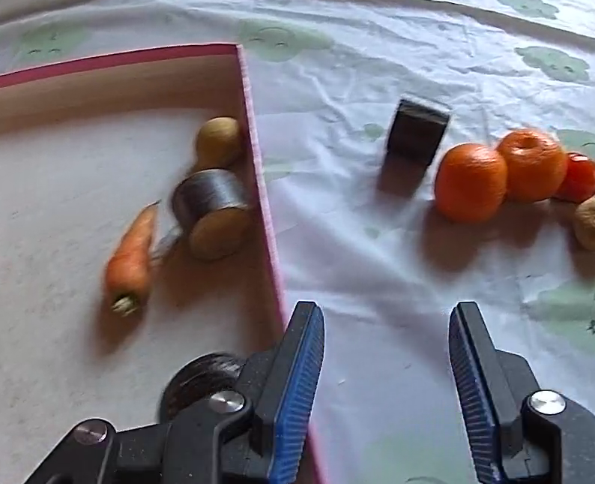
Along the viewing direction, how far away is pixel (38, 60), in inches? No need to be exact. -> 11
What depth would a depth sensor at the camera report for pixel (536, 159), in inches? No need to be exact. -> 8
Which is the more faraway one, pixel (22, 178) or pixel (165, 323)? -> pixel (22, 178)
Which one is farther, camera-wise: pixel (560, 203) or pixel (473, 164)? -> pixel (560, 203)
How long would a straight line from pixel (22, 178) to pixel (536, 159) be, in inches? No need to be exact. -> 11
